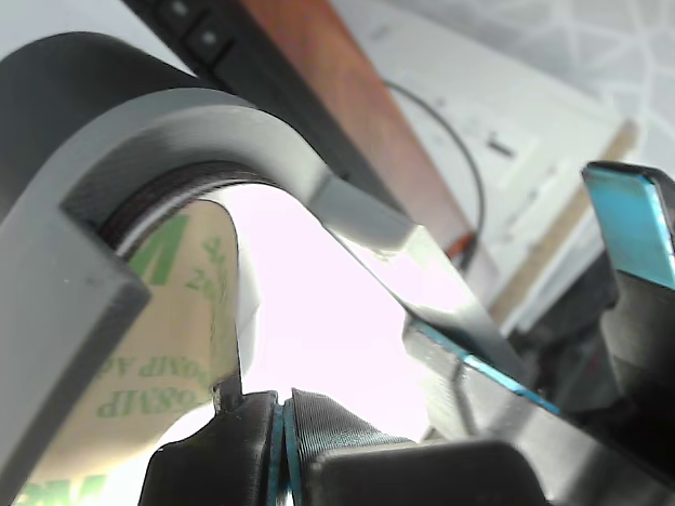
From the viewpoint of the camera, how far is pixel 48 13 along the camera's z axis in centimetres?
13.2

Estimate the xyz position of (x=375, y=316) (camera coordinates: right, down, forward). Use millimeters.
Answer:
(8, 13, 157)

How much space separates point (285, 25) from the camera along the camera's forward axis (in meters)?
0.532

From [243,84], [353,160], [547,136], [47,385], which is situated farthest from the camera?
[547,136]

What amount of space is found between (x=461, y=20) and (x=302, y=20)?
1659mm

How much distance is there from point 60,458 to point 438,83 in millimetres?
1743

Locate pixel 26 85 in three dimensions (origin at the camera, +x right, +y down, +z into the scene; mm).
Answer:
(-56, -31, 120)

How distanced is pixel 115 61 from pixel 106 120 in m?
0.029

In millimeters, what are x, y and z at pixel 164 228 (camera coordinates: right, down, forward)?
(-24, -3, 103)

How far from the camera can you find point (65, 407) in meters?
0.086

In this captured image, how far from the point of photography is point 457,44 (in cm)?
183.9

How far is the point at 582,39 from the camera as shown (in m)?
2.019

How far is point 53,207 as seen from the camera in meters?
0.096

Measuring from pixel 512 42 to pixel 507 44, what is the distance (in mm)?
16

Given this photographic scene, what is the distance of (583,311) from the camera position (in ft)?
7.013

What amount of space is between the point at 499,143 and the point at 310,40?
46.55 inches

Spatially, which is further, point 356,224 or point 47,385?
point 356,224

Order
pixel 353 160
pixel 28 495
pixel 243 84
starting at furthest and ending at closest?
pixel 353 160 > pixel 243 84 > pixel 28 495

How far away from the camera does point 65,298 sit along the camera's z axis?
0.088 meters

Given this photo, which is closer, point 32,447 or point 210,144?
point 32,447

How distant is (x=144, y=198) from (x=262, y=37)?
1.436 feet

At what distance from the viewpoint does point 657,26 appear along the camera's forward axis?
1.985 meters

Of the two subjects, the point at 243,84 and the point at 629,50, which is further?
the point at 629,50
